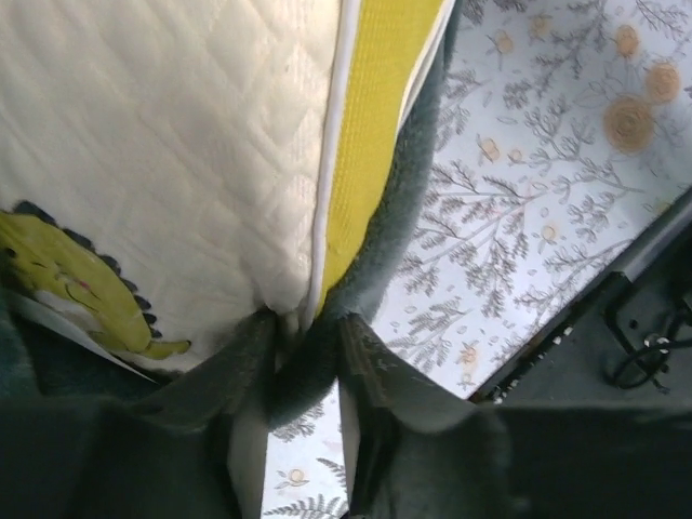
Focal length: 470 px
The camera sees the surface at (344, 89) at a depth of 9.6 centimetres.
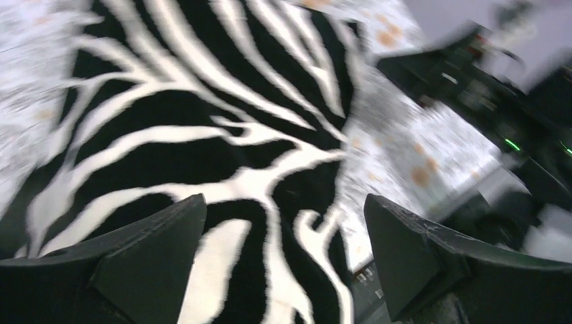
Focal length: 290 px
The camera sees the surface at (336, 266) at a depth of 36.5 centimetres.
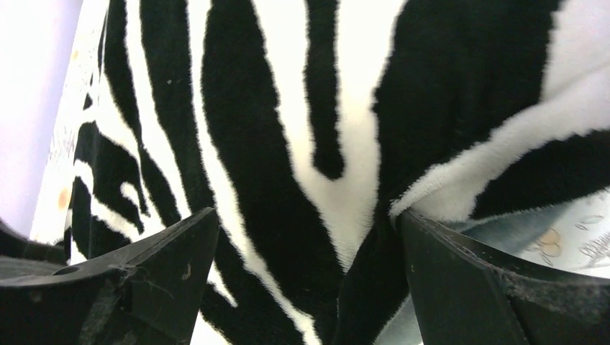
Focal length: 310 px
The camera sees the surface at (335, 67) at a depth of 14.4 centimetres.
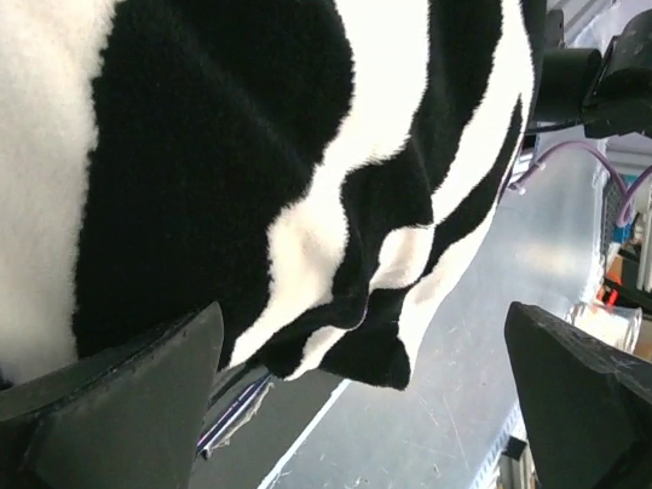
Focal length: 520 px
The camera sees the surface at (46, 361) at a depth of 10.9 centimetres.
